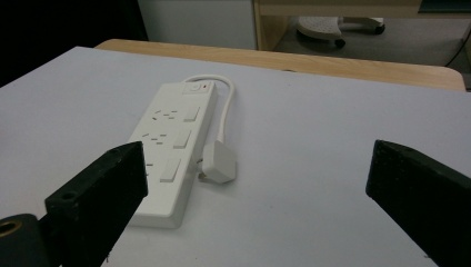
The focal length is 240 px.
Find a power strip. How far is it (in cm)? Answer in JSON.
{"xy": [170, 130], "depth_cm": 29.0}
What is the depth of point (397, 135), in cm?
26.8
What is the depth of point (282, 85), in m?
0.367
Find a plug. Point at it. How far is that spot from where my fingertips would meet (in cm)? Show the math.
Where the fingertips would meet: pixel (254, 147), depth ≈ 11.2 cm
Plug: pixel (218, 155), depth ≈ 24.3 cm
Forward = object depth - fingertip depth = 24.3 - 11.2 = 13.1 cm
Right of the fingertips ≈ -2.6 cm
Down from the fingertips ≈ 1.5 cm
Straight-line distance = √(forward² + right² + down²) = √(13.1² + (-2.6)² + 1.5²) = 13.4 cm
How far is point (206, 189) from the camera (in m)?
0.252
